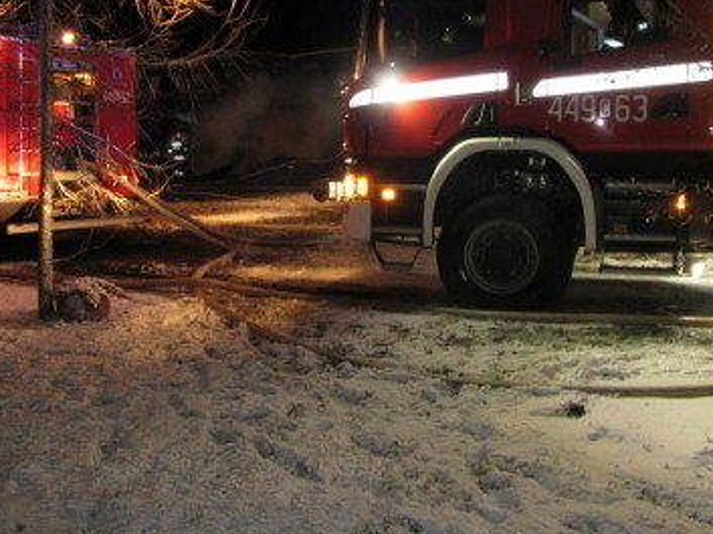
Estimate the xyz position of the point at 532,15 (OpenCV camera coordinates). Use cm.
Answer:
(151, -217, 839)

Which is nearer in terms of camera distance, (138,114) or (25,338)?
(25,338)

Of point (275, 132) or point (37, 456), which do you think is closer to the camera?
point (37, 456)

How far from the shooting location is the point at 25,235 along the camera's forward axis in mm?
15063

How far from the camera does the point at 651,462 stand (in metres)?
4.89

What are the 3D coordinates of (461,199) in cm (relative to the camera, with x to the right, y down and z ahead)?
(93, -61, 879)

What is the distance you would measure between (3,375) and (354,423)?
99.1 inches

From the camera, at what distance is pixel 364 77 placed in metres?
8.81

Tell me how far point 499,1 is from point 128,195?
246 inches

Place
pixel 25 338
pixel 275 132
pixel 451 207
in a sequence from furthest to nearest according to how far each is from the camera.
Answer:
pixel 275 132
pixel 451 207
pixel 25 338

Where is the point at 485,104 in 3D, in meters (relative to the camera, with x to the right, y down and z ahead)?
(1.12, -1.42, 8.52)

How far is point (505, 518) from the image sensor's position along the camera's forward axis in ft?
13.7

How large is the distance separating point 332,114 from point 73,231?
17850 millimetres

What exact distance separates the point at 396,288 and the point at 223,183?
61.4 ft

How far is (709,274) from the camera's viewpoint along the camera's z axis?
32.7ft

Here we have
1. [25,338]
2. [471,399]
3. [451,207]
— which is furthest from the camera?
[451,207]

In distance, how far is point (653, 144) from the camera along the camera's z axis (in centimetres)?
828

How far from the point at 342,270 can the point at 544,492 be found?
7508 mm

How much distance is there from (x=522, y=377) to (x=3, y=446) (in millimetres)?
3234

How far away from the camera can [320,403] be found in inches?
228

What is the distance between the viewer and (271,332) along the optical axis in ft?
25.5

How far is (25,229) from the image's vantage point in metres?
12.4

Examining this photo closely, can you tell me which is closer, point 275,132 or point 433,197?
point 433,197
